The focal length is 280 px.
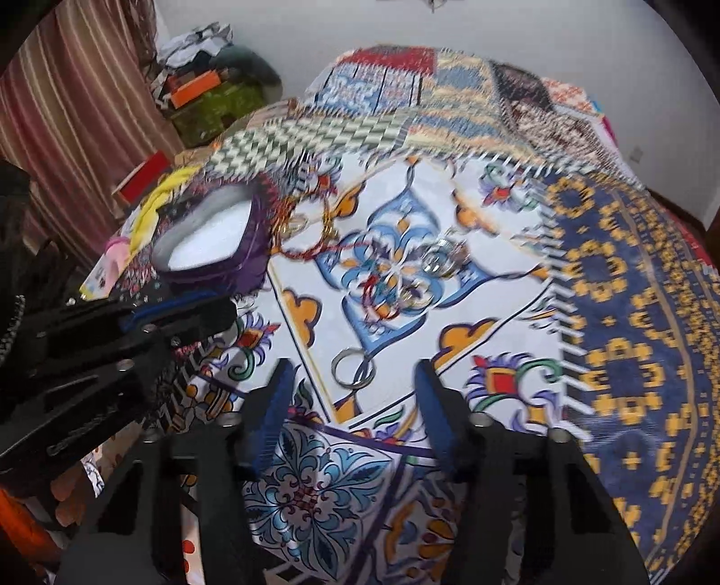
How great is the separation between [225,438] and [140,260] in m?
0.25

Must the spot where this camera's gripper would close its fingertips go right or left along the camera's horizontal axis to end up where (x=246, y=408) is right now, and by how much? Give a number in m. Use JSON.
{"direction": "left", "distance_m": 0.034}

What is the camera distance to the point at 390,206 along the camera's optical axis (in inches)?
7.21

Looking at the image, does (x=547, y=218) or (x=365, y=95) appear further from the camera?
(x=365, y=95)

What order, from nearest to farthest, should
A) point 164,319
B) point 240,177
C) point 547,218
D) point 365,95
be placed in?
1. point 164,319
2. point 547,218
3. point 240,177
4. point 365,95

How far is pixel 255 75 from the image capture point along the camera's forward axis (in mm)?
1163

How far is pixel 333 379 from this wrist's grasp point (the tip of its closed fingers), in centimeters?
1.3

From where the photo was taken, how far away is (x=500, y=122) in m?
0.37

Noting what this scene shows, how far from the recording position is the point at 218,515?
0.04 metres

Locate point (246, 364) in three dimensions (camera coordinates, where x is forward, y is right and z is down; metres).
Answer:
(0.148, -0.059, 0.038)

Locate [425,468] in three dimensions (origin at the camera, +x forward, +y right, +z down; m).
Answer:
(0.091, 0.029, 0.066)

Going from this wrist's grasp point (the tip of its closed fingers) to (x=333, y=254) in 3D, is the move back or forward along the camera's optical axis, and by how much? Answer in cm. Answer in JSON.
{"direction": "forward", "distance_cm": 5.8}

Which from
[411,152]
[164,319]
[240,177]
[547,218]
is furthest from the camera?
[240,177]

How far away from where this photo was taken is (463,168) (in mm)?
178

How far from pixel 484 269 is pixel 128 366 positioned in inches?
7.01

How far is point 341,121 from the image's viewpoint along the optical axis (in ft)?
0.88

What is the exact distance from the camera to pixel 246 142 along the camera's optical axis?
303 mm

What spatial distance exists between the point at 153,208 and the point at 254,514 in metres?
0.53

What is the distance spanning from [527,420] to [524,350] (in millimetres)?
35

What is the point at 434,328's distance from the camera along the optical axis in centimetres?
14.2

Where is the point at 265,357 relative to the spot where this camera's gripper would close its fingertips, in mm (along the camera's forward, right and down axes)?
(20, -49, -3)

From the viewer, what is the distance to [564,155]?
24.7cm

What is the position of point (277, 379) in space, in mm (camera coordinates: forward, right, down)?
(97, -27, 30)

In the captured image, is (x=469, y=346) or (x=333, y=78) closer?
(x=469, y=346)

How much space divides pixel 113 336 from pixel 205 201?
0.15 m

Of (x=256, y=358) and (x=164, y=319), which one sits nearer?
(x=164, y=319)

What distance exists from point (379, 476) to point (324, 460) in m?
0.03
